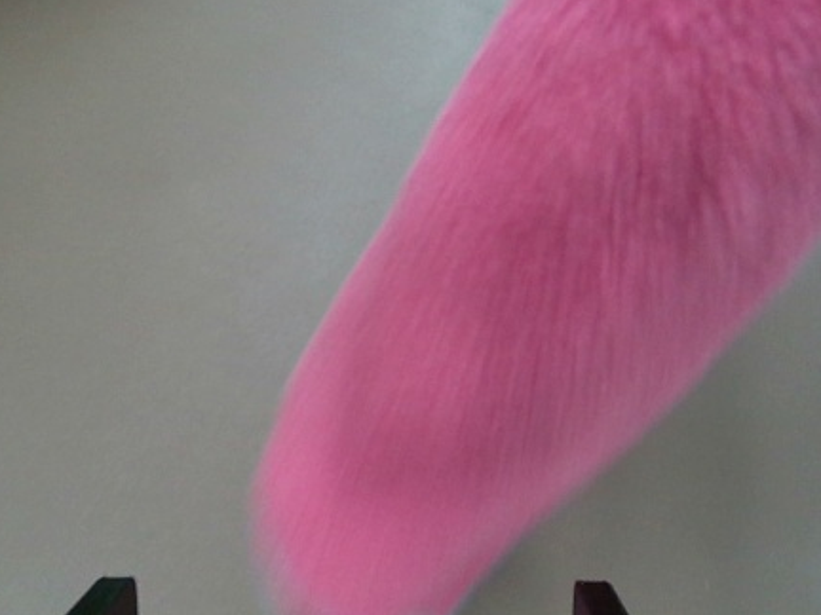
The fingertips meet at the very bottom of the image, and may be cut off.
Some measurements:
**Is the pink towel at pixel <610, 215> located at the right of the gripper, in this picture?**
yep

